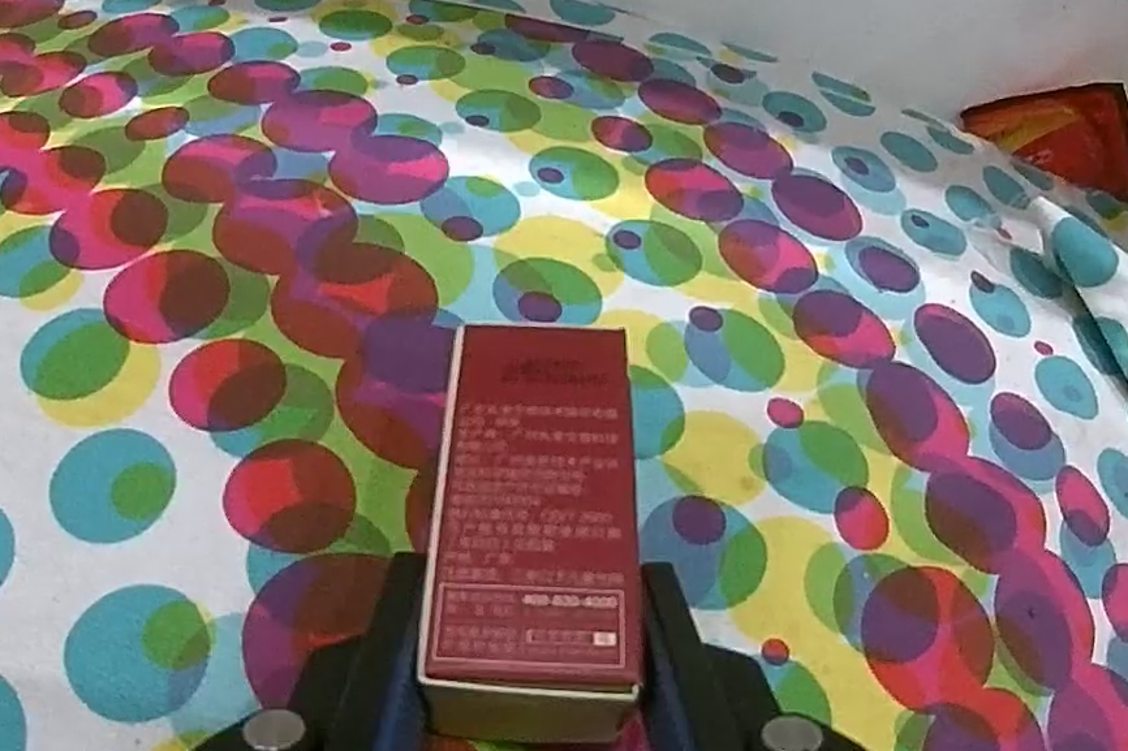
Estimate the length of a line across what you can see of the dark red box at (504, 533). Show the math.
Physical size ~ 2.8 cm
Edge pixels: (430, 531), (638, 538)
Apparent size = sqrt((638 - 430)**2 + (538 - 531)**2) = 208 px
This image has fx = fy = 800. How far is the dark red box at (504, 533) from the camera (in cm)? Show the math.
Depth = focal length * physical size / apparent size = 800 * 2.8 / 208 = 10.8 cm
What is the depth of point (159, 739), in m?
0.10
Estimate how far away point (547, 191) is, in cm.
20.8
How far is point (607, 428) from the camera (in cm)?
11.7
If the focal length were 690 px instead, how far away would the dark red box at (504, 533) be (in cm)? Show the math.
Depth = focal length * physical size / apparent size = 690 * 2.8 / 208 = 9.3 cm
